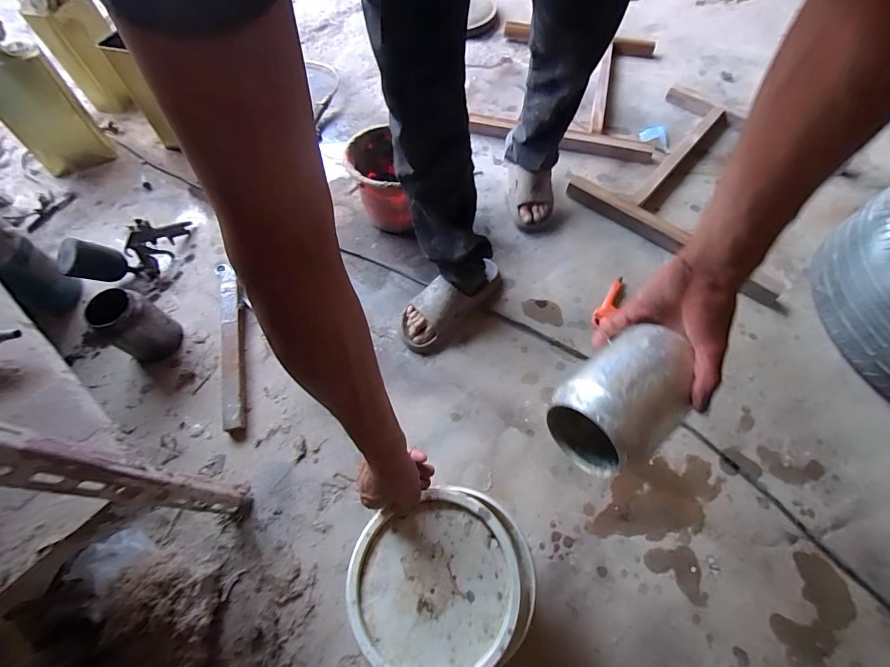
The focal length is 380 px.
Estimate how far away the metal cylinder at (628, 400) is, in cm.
38.5
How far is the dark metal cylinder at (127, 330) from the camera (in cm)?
74.9
